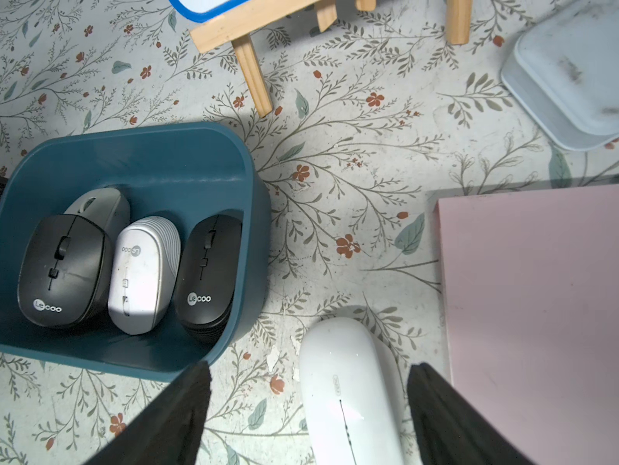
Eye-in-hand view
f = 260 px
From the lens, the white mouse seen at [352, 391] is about 16 cm away.
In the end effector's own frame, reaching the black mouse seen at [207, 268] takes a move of 8 cm to the left, 3 cm down and 11 cm forward.
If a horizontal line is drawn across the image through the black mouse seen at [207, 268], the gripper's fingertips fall below it.
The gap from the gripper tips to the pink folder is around 17 cm.
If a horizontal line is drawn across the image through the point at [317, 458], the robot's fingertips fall above it.
